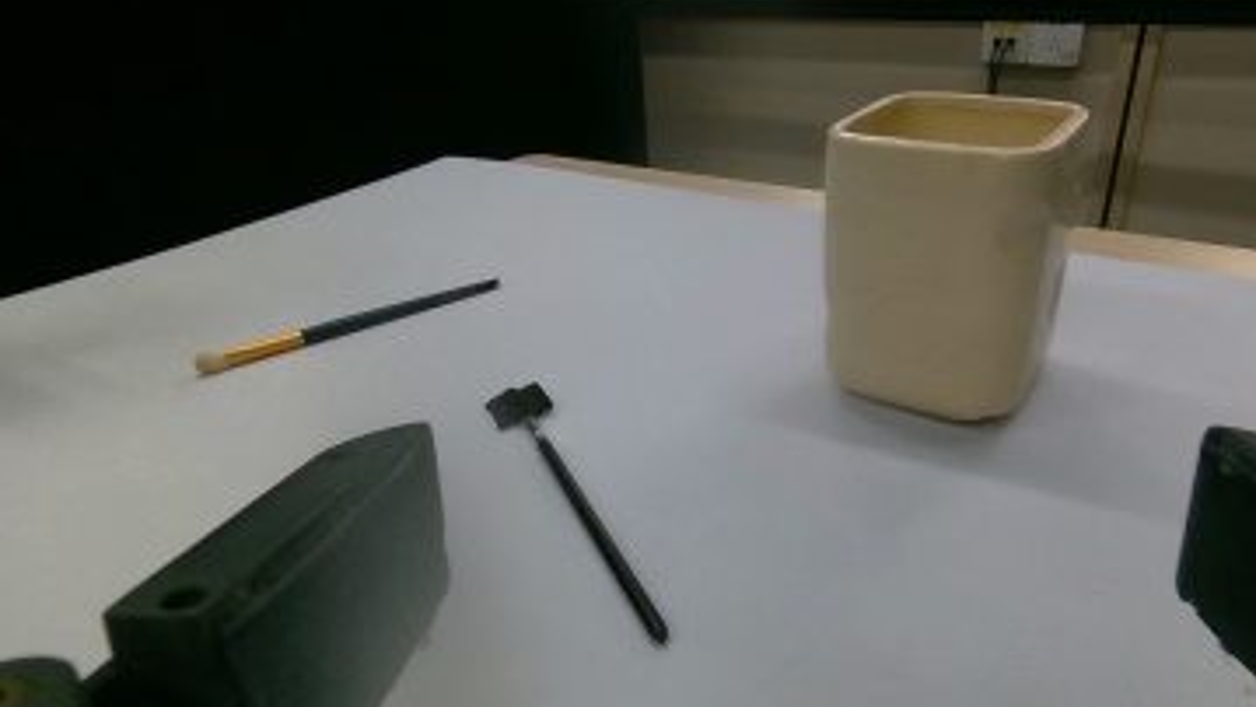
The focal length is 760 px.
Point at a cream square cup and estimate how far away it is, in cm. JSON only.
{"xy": [949, 162], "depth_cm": 24.9}
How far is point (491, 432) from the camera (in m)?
0.320
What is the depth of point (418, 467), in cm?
8.2
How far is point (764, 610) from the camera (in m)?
0.231
